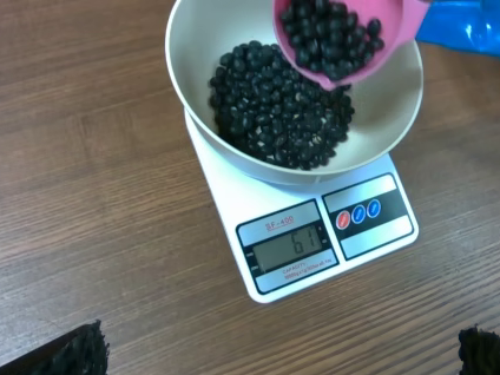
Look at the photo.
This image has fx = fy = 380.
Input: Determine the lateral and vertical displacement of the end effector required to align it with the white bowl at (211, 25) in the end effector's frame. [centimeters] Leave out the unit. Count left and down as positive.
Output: +5.7, -7.3
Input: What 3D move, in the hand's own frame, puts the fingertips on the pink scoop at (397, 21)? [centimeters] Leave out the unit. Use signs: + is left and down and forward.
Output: -5.4, -7.4, +14.5
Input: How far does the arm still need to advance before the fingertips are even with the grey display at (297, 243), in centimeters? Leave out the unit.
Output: 18.3
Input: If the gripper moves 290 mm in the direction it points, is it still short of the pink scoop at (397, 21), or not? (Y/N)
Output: N.
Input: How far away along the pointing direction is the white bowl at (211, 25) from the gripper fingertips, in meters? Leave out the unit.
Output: 0.229
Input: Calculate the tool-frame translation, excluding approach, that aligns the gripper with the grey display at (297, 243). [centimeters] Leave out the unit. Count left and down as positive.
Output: -0.4, +7.8
